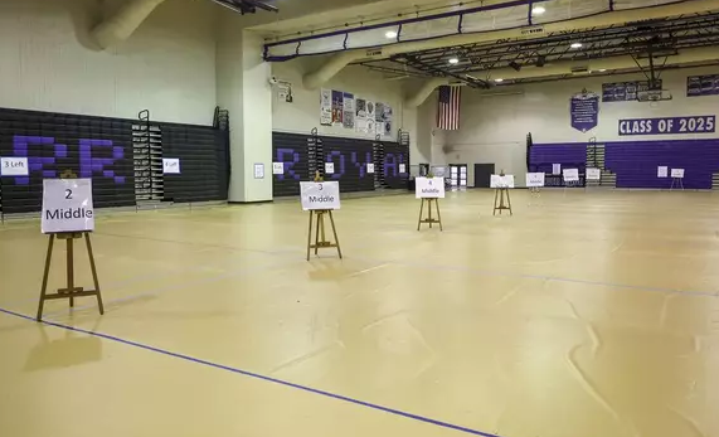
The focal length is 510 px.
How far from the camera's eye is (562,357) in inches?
117

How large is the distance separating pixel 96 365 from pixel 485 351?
88.2 inches

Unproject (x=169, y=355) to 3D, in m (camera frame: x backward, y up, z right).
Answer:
(-3.05, -0.81, -1.13)

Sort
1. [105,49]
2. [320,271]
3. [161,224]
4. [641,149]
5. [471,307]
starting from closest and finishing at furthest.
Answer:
[471,307]
[320,271]
[161,224]
[105,49]
[641,149]

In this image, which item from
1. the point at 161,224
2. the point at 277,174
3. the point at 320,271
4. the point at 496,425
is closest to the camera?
the point at 496,425

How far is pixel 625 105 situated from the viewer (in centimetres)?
2579

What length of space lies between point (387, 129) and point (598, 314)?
72.0 feet

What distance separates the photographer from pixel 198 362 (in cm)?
294

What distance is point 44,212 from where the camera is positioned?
3884mm

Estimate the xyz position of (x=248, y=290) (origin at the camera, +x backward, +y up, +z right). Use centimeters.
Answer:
(-472, -66, -102)

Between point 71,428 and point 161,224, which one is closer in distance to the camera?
point 71,428

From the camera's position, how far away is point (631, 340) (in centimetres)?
325

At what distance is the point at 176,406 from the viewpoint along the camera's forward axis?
7.81ft

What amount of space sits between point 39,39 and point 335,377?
1288cm

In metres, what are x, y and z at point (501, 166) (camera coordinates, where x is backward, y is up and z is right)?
(-29.26, 2.96, 8.13)

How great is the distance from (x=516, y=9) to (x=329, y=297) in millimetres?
10773

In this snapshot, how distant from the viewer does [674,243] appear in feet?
24.8

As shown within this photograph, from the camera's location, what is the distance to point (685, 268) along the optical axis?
5.58m

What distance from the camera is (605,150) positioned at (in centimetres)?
2646

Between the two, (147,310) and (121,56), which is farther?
(121,56)

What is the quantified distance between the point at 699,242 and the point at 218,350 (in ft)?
24.5

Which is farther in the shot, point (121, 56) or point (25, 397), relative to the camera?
point (121, 56)

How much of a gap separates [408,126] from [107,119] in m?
16.5
